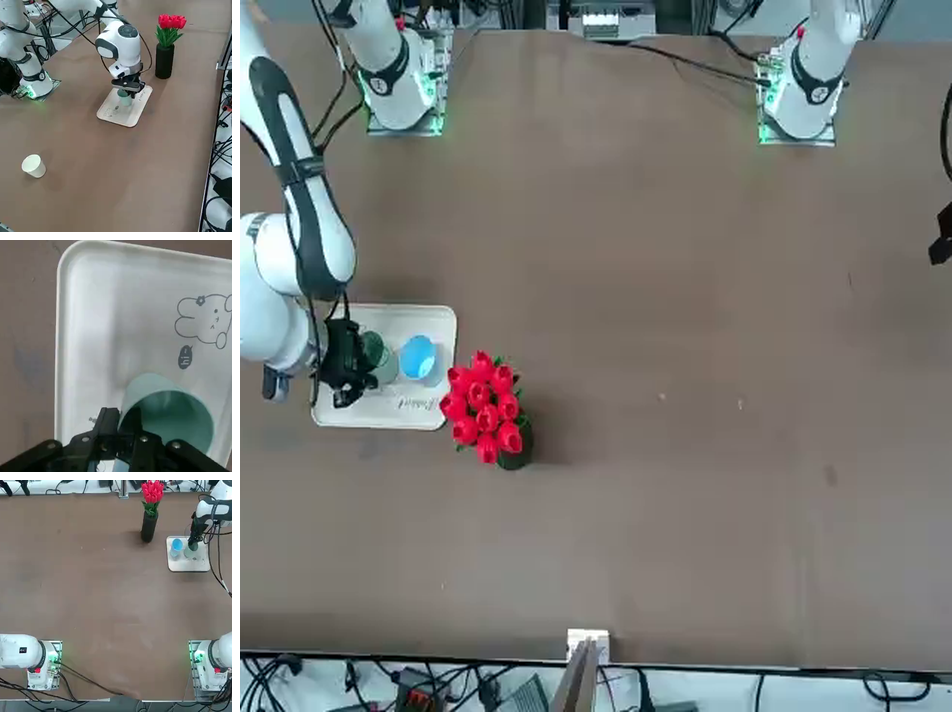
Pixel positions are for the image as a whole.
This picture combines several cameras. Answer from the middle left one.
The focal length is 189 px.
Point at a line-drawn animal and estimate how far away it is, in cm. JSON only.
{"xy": [204, 320], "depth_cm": 20.5}
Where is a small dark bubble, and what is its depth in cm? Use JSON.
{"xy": [185, 357], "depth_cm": 21.5}
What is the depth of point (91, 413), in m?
0.227
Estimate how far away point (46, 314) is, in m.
0.195
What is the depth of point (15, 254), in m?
0.179
